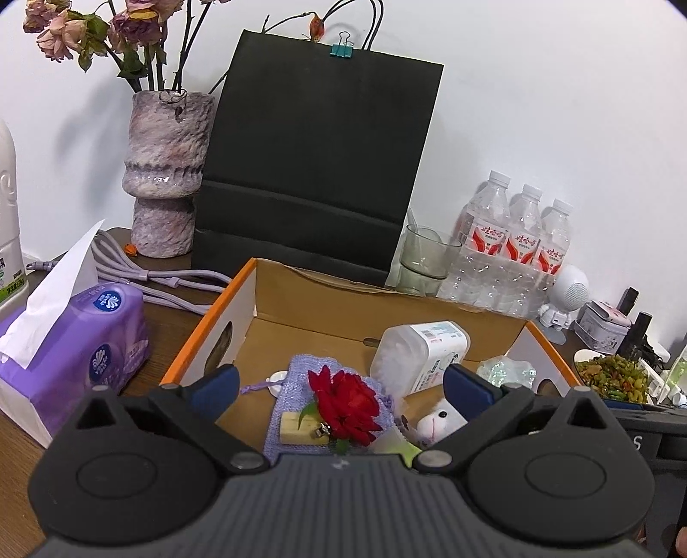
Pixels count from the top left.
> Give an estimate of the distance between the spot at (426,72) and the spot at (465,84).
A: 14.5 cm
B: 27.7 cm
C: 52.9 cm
A: 14.5 cm
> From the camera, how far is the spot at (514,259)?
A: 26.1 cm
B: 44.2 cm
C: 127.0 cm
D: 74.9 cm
B: 44.2 cm
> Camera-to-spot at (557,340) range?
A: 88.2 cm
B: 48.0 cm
B: 48.0 cm
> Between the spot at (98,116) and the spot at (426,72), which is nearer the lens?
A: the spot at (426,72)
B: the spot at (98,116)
A: the spot at (426,72)
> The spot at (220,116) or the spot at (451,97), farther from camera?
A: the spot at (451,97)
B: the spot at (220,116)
A: the spot at (451,97)
